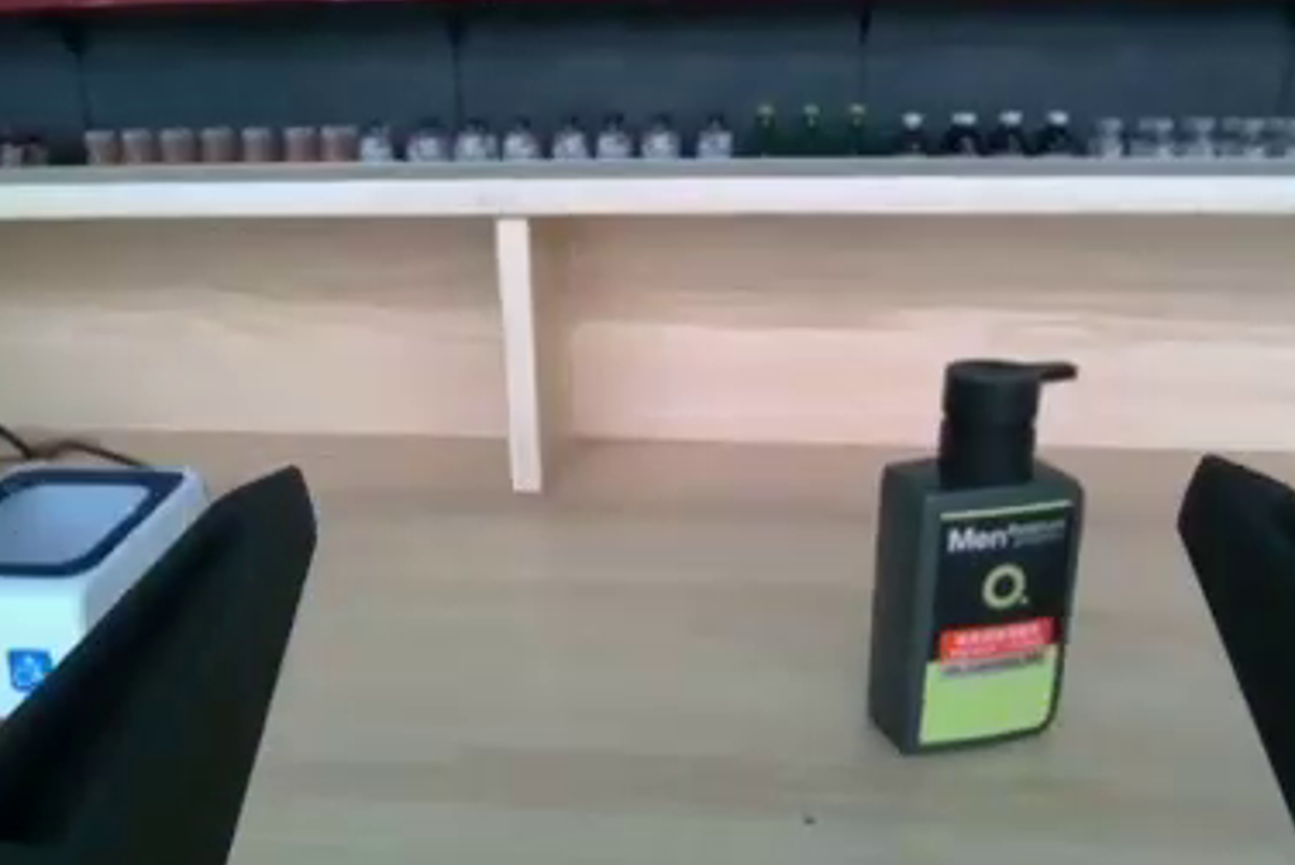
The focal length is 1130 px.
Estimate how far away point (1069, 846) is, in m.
0.320
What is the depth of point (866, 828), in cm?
33.0
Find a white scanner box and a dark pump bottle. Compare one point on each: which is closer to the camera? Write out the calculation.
White scanner box: pixel (25, 573), depth ≈ 39.4 cm
Dark pump bottle: pixel (979, 573), depth ≈ 35.7 cm
Comparison: 35.7 < 39.4
Closer: dark pump bottle
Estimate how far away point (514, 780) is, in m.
0.355
